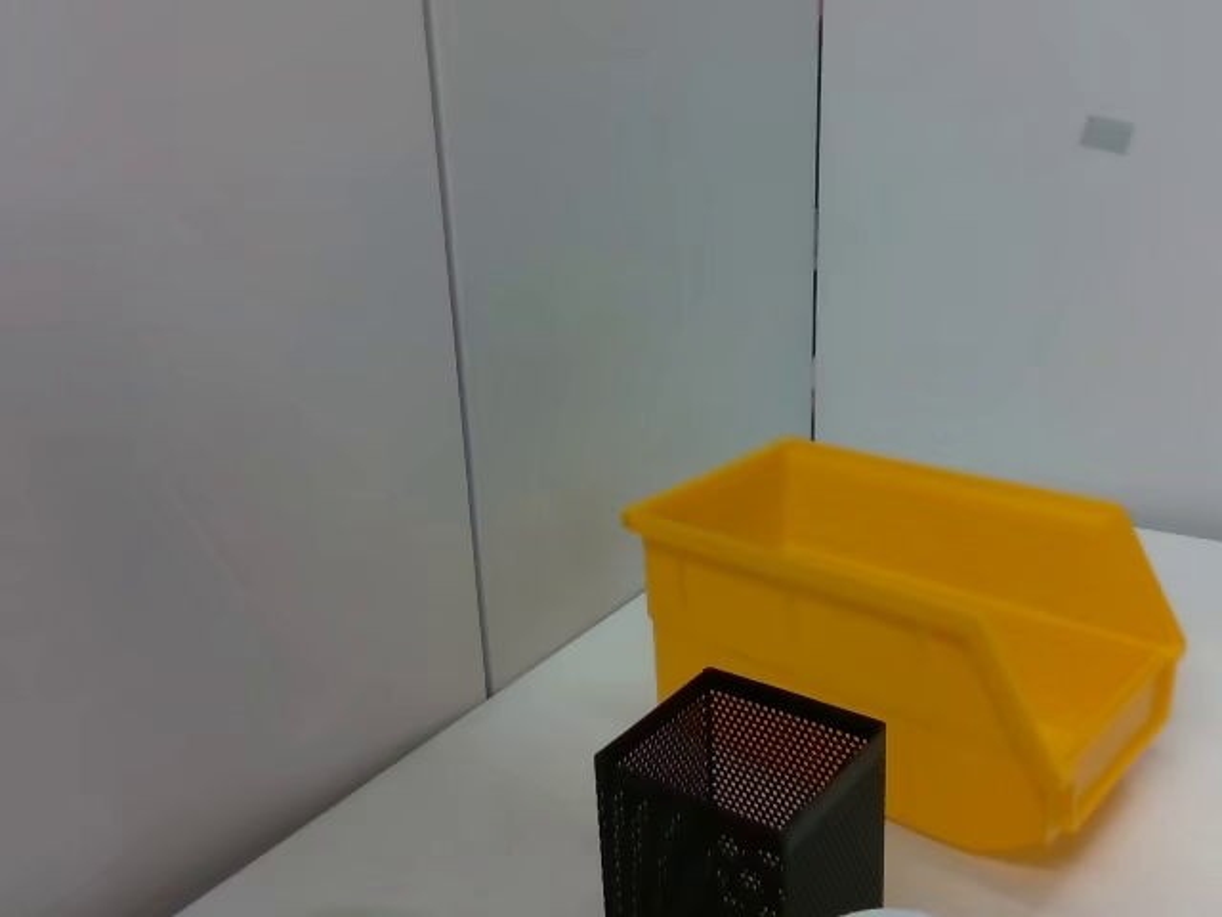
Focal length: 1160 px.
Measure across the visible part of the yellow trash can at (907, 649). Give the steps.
True span ≈ 23.6 cm
Endpoints: (650, 596), (1169, 703)
Apparent span = sqrt((1169 - 650)^2 + (703 - 596)^2) = 530 px
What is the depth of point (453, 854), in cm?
51.4
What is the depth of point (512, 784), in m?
0.560
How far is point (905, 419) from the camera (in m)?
0.898
